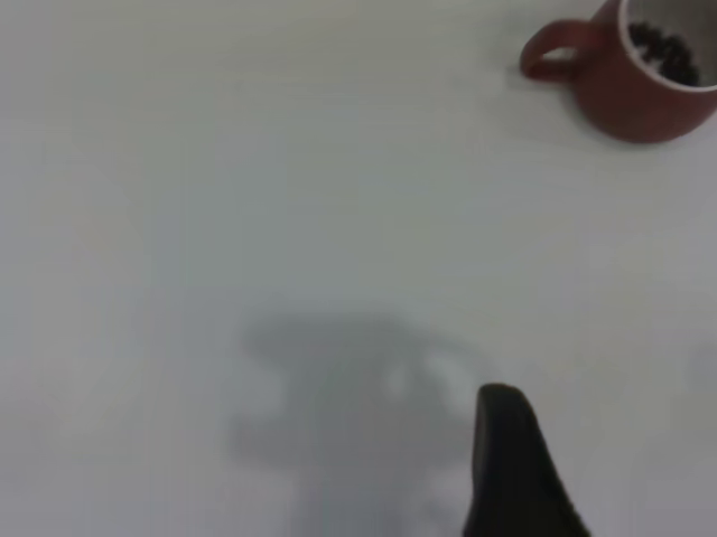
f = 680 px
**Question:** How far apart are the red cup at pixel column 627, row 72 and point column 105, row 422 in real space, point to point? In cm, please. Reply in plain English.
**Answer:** The straight-line distance between the red cup at pixel column 627, row 72 and point column 105, row 422 is 35.0 centimeters.

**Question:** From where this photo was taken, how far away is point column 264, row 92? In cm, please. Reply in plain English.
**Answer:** Point column 264, row 92 has a depth from the camera of 42.3 centimeters.

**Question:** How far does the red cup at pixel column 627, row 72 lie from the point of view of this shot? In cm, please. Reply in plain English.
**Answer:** Relative to the camera, the red cup at pixel column 627, row 72 sits at a depth of 36.4 centimeters.

